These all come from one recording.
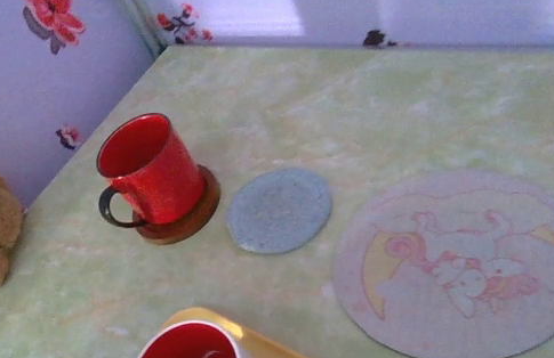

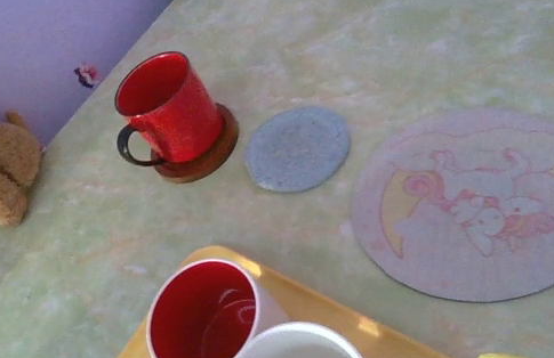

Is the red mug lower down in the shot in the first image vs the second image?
Yes.
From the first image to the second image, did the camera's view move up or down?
Down.
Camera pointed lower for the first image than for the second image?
No.
